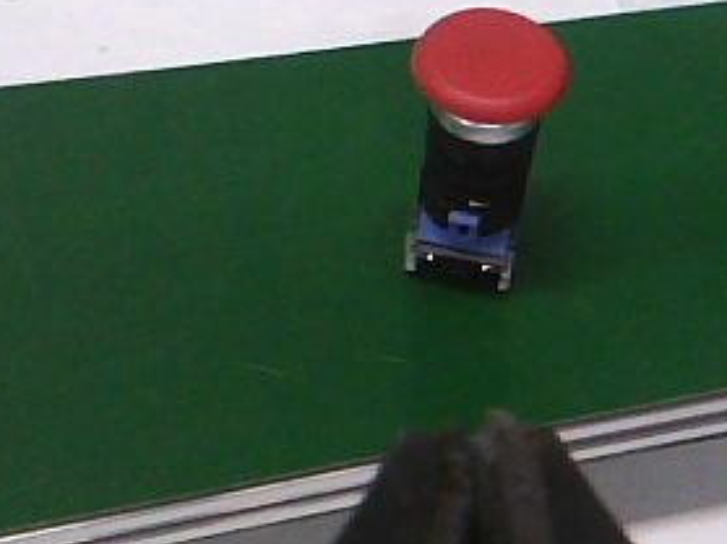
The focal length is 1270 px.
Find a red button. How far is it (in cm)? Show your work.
Pixel: (488, 63)
Edges: (413, 65), (569, 65)
Size in the image = 569 - 413 = 156 px
Physical size ~ 3.7 cm
Depth = focal length * physical size / size in the image = 1270 * 3.7 / 156 = 30.1 cm
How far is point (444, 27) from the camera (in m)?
0.30
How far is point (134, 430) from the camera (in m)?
0.32
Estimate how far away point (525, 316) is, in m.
0.35
